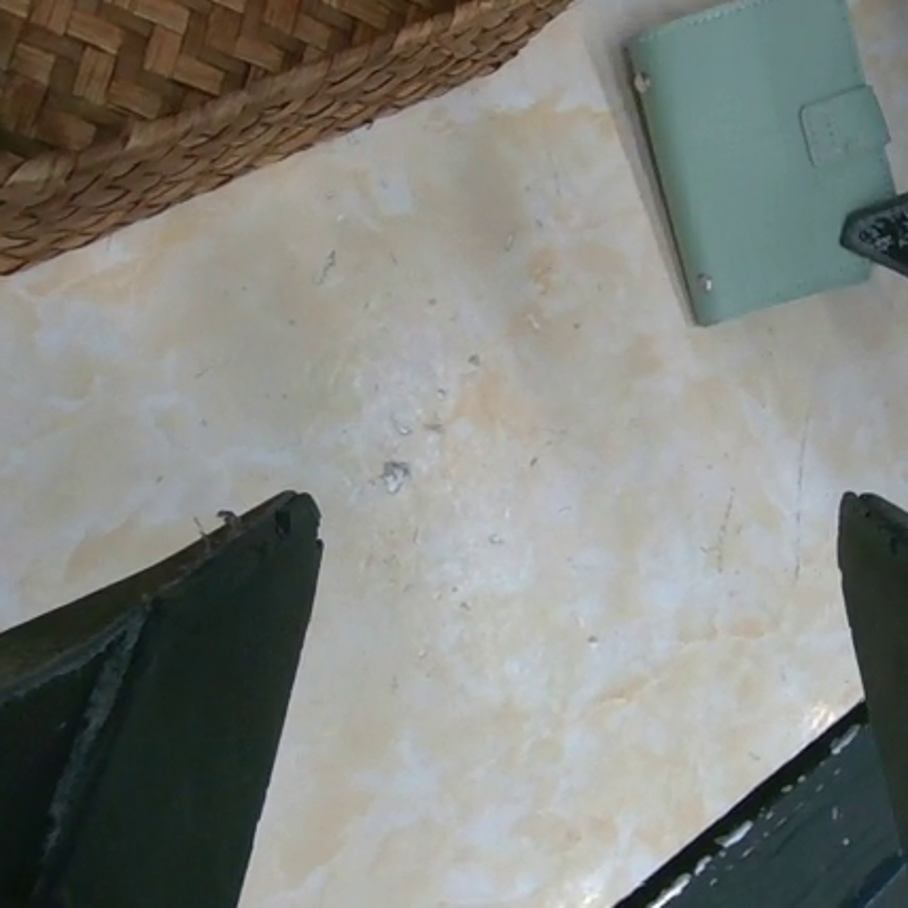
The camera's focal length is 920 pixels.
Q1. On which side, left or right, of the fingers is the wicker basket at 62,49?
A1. left

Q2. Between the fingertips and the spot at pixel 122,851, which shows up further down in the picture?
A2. the spot at pixel 122,851

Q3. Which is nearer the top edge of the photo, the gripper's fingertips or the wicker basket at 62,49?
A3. the wicker basket at 62,49

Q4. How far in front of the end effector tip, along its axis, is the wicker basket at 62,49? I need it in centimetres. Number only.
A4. 13.5

